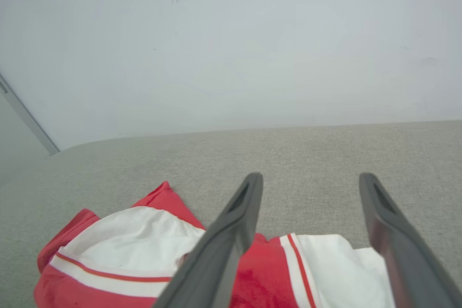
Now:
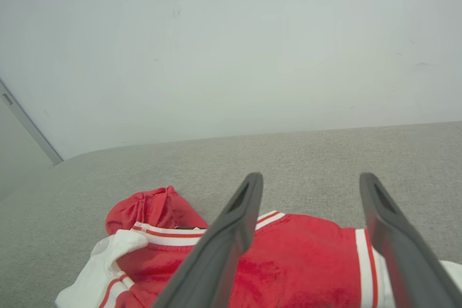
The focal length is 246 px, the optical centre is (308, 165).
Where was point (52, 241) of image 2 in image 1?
[41, 236]
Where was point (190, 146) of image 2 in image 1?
[187, 140]
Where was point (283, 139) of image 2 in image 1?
[284, 135]
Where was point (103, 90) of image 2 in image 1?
[100, 80]
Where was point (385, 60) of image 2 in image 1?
[392, 54]
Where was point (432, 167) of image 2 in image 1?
[440, 168]
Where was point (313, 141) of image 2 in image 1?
[315, 137]
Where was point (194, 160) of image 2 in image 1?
[191, 154]
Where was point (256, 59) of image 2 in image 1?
[257, 51]
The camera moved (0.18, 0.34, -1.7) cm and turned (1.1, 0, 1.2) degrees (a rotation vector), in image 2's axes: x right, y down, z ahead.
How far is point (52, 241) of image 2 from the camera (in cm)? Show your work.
Same point in image 1: (41, 236)
Lens distortion: too large to triangulate
Depth: about 32.2 cm
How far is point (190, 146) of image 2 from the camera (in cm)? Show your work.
Same point in image 1: (187, 140)
Lens distortion: small
Corrected for the turn = (187, 140) rotated by (-1.1, 0, -1.2) degrees = (187, 147)
Parallax in x = 187 - 190 = -3 px, too small to triangulate
Depth: about 51.5 cm
